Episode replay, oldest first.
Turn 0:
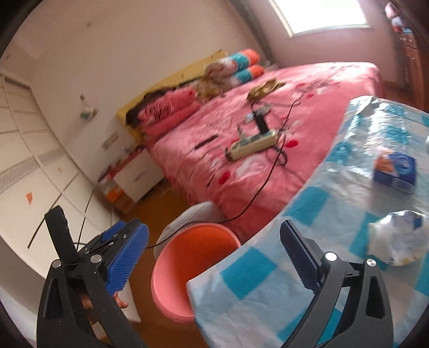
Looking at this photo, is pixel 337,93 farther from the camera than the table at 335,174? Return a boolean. true
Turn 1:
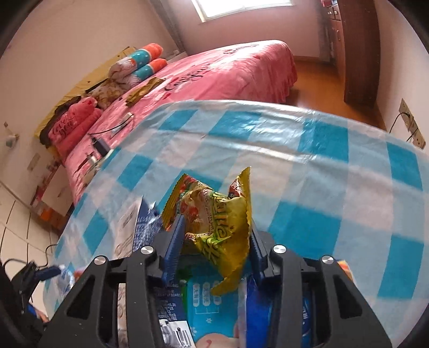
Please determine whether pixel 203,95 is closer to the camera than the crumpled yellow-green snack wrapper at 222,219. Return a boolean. false
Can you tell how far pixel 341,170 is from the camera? roughly 120 millimeters
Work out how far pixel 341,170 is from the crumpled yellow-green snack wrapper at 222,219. roughly 118 millimeters
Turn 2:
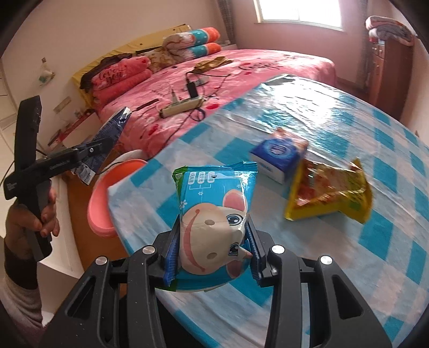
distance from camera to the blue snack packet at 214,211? roughly 93 millimeters
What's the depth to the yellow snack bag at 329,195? roughly 143 millimeters
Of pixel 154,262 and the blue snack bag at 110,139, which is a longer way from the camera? the blue snack bag at 110,139
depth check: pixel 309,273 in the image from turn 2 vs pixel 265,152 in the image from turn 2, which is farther pixel 265,152 in the image from turn 2
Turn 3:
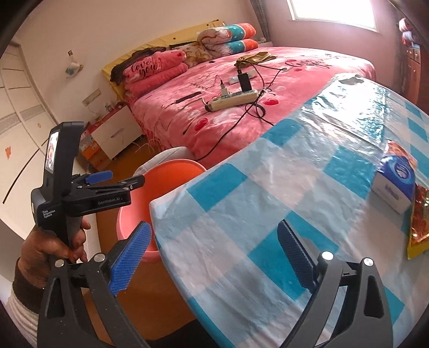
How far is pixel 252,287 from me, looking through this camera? roughly 102 millimeters
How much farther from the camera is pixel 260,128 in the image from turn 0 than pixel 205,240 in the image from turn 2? 463 millimeters
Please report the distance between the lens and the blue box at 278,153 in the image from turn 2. roughly 188 millimeters
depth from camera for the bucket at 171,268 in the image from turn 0 roughly 353 millimeters
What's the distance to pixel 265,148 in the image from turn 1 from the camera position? roughly 165 millimeters
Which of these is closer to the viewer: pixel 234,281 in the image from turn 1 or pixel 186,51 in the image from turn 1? pixel 234,281 in the image from turn 1
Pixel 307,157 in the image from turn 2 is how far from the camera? roughly 209 millimeters
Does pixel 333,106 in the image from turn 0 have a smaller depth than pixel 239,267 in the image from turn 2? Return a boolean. false
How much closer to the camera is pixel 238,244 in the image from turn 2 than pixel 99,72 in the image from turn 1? 1400 millimeters
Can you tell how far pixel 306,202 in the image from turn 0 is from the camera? roughly 187 millimeters
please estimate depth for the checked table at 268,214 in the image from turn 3 roughly 137 millimeters
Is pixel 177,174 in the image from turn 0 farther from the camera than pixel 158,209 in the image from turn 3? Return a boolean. true
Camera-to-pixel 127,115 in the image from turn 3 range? roughly 1480 millimeters
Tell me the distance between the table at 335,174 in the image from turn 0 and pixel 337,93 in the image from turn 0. roughly 644 millimeters
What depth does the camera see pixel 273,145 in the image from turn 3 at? roughly 185 millimeters
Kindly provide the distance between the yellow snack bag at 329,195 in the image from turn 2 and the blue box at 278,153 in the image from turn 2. roughly 80 millimeters
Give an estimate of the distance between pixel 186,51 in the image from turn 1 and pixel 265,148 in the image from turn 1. roughly 3116 millimeters
